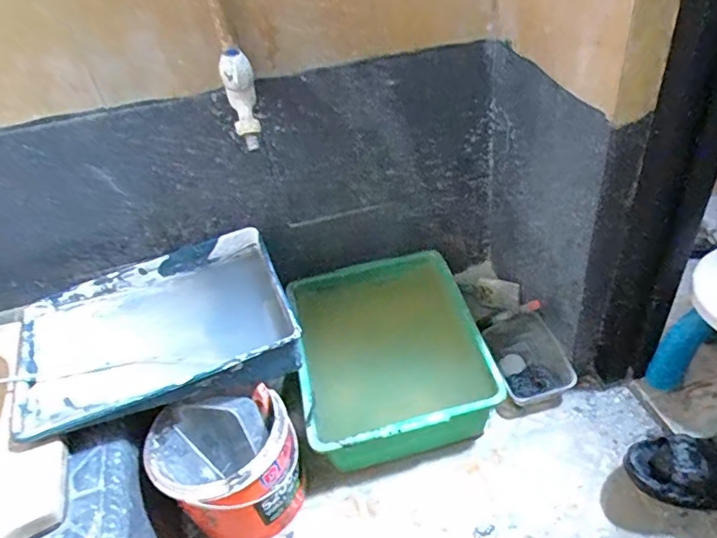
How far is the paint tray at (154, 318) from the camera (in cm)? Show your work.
Opposite edges: (13, 393), (295, 318)
Real span ≈ 43.0 cm
Apparent span = √((295 − 13)² + (393 − 318)²) = 292 px
Focal length ≈ 540 px
Distance from the camera = focal length × real span ÷ apparent span = 540 × 43.0 ÷ 292 = 79.5 cm
